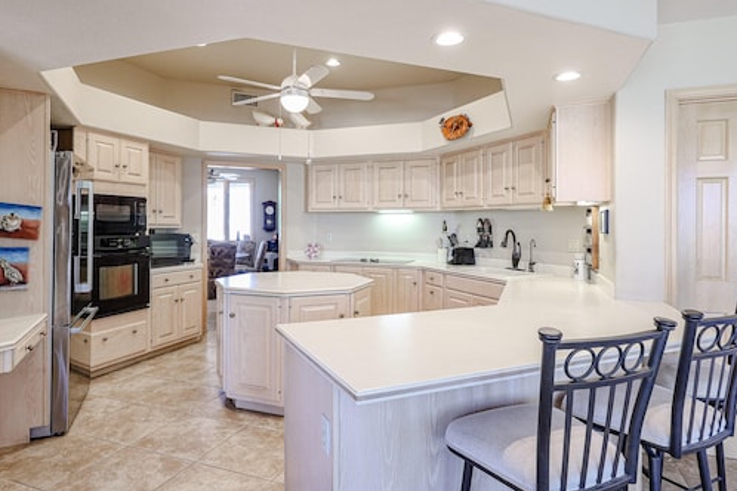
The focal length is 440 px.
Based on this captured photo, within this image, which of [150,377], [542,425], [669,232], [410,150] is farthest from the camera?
[410,150]

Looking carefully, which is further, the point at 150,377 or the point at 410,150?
the point at 410,150

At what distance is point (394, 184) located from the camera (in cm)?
523

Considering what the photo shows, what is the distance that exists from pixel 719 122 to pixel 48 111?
4114 millimetres

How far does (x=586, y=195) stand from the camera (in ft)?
9.63

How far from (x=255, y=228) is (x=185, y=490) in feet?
27.0

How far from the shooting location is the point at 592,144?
9.63 ft

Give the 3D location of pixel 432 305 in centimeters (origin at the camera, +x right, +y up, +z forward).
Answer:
(68, -64, 472)

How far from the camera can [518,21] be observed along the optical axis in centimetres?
178

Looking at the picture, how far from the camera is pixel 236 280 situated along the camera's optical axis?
3417 millimetres

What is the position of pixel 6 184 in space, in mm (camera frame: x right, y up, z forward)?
(-2205, 376, 2575)

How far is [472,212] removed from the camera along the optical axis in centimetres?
519

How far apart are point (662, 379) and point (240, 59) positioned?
14.8 ft

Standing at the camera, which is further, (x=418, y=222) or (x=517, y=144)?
(x=418, y=222)

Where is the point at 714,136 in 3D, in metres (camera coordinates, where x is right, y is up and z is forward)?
(2.06, 0.65, 2.65)

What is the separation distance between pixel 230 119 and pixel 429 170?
2.61 m

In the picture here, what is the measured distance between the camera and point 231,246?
8974 millimetres

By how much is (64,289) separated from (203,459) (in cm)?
140

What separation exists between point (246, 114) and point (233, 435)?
406cm

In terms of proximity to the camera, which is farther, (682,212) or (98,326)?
(98,326)

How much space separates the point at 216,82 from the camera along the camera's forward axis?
5269 mm

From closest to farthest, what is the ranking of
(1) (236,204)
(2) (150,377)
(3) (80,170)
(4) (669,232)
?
(4) (669,232) → (3) (80,170) → (2) (150,377) → (1) (236,204)

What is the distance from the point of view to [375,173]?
17.4 ft
